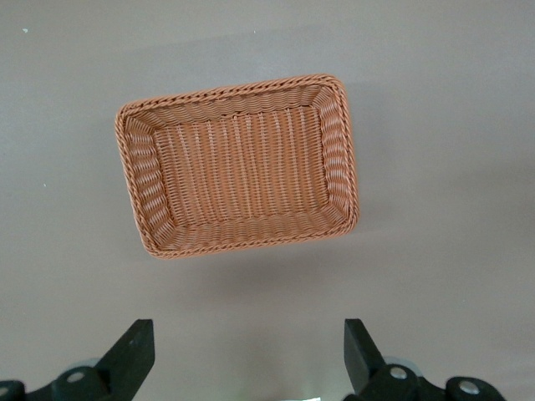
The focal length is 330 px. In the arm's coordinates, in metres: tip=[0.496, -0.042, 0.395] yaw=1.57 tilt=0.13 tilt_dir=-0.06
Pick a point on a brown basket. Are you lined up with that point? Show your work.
Brown basket: at (242, 166)
Spot straight below the gripper: (265, 190)
Gap right in the picture ≈ -0.036 m
Gap up in the picture ≈ 0.041 m
Picture right, in the arm's axes = (cos(yaw), sin(yaw)) = (cos(1.57), sin(1.57)) = (0.001, 1.000)
Picture up, in the arm's axes = (-sin(yaw), cos(yaw)) = (-1.000, 0.001)
Move = gap right × picture right + gap up × picture up = -0.036 × (0.001, 1.000) + 0.041 × (-1.000, 0.001) = (-0.041, -0.036) m
Target = tip + move = (0.496, -0.042) + (-0.041, -0.036) = (0.455, -0.078) m
Distance to move = √((-0.041)² + (-0.036)²) = 0.055 m
Lined up (within 0.02 m)? 0.055 ≥ 0.02, so no
